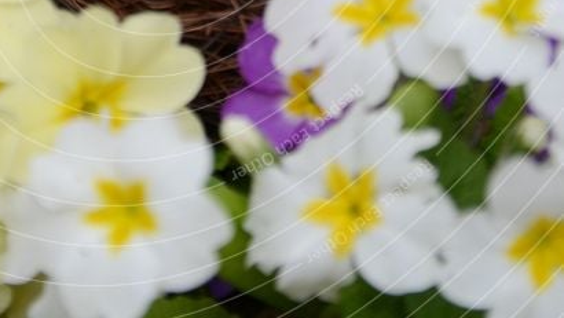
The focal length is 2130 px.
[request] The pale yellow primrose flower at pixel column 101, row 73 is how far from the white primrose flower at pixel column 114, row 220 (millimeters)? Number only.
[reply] 24
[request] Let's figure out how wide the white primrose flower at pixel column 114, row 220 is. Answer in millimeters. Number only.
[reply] 38
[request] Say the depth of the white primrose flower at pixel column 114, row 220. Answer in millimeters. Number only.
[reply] 347
